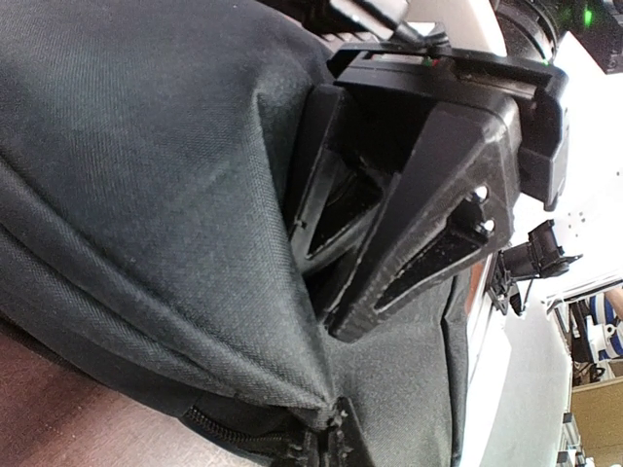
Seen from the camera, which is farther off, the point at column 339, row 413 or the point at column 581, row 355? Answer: point at column 581, row 355
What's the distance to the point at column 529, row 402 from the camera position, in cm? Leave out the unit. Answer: 45.0
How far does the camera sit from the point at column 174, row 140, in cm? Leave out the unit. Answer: 6.7
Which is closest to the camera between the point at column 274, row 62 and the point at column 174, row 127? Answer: point at column 174, row 127
